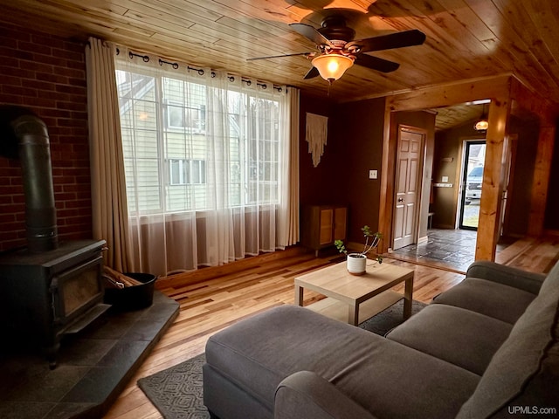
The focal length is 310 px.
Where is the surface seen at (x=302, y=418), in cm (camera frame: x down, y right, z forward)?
(65, 7, 96)

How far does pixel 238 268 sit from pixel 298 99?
8.25ft

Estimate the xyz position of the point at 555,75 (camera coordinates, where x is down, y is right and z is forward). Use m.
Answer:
(-1.60, 3.29, 3.71)

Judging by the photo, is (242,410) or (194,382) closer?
(242,410)

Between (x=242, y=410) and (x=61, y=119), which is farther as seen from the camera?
(x=61, y=119)

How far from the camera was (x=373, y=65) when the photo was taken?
236 cm

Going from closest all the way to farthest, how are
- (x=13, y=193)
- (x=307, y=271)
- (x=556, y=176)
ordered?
1. (x=13, y=193)
2. (x=307, y=271)
3. (x=556, y=176)

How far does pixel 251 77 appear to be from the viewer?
12.9 feet

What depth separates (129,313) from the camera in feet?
8.68

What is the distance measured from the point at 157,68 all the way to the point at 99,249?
6.24ft

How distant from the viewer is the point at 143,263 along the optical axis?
3287mm

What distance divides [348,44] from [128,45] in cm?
209

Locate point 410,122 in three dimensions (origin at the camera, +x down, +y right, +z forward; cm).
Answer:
(-144, 217, 516)

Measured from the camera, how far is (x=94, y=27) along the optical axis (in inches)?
98.7

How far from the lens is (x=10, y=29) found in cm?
243

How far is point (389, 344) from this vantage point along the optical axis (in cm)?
144

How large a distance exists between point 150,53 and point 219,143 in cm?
113

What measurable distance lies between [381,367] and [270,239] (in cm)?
324

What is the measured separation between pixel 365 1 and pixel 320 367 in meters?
2.16

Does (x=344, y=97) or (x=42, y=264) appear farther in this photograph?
(x=344, y=97)

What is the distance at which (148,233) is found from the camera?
3264mm

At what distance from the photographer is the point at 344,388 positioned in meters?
1.15

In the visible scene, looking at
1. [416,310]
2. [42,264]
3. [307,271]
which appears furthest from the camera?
[307,271]
